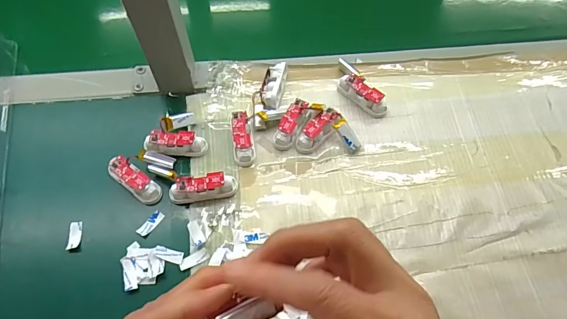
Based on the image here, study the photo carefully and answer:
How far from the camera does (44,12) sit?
0.978 m

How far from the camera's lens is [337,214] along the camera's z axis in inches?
14.56

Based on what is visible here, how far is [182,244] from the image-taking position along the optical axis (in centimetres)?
35.7

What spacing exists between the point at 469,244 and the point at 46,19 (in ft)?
3.571

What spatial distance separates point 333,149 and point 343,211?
0.070m

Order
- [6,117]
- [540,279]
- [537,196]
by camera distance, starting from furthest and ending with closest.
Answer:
[6,117] → [537,196] → [540,279]

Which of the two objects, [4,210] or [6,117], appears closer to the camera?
[4,210]

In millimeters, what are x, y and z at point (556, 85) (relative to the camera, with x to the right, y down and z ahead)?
(308, -84, 447)

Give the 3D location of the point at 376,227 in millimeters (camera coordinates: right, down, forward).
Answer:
(86, 63, 366)

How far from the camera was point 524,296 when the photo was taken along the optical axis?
332mm

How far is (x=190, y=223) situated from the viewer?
367 millimetres

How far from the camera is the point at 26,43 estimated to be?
1.036m

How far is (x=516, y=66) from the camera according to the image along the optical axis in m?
0.463

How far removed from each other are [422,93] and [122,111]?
0.334 metres

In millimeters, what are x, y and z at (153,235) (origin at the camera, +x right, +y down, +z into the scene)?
(-118, 70, 362)

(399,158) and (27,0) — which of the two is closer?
(399,158)

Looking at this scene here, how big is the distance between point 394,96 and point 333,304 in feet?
1.060

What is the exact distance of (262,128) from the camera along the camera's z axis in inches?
16.48

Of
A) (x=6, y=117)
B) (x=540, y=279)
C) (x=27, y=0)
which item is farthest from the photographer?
(x=27, y=0)

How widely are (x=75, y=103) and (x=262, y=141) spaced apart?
21.2cm

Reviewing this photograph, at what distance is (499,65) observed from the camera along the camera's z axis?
0.464m

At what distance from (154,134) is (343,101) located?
204 millimetres

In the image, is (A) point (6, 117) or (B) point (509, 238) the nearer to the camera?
(B) point (509, 238)
